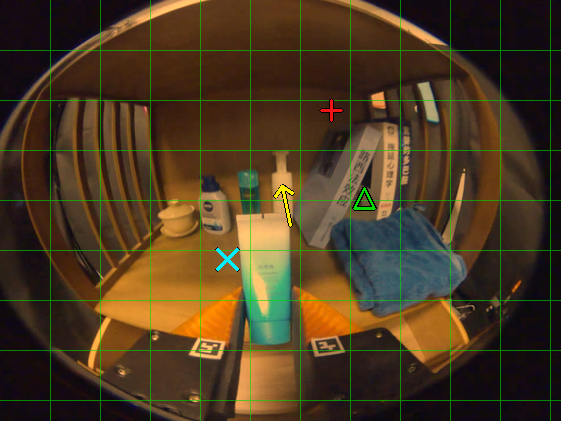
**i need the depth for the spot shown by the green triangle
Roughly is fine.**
35cm

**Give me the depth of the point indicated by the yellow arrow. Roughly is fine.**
39cm

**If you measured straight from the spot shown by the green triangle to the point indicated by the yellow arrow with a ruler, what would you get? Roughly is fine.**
17cm

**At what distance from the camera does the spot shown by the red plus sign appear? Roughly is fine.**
39cm

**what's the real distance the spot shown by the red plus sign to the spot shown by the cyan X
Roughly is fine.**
44cm

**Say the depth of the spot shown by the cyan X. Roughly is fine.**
30cm

